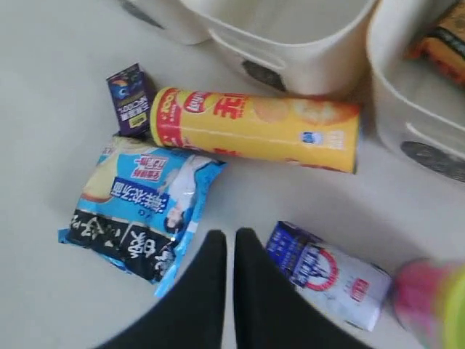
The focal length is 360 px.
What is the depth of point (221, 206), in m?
0.396
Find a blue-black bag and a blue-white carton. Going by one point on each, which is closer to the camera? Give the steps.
Blue-black bag: pixel (138, 207), depth: about 37.5 cm
Blue-white carton: pixel (330, 272), depth: about 29.8 cm
Compare the depths: 29.8 < 37.5
Answer: blue-white carton
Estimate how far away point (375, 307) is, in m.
0.282
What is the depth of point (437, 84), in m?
0.357
